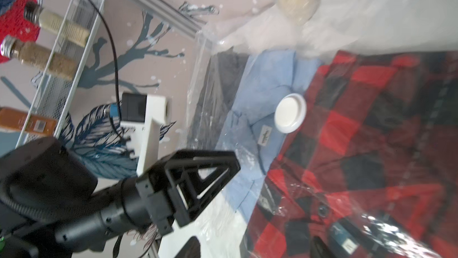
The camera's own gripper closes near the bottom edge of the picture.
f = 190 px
sideways move to the plaid shirt seen at <400, 153> (meters; positive means right):
+0.132
the small white label seen at <266, 129> lateral offset from jaws (meters; positive means right):
+0.025
axial distance tip to the plaid shirt seen at <400, 153> (meters):
0.082
TCP to the small white label seen at <266, 129> along tool axis (meters):
0.230
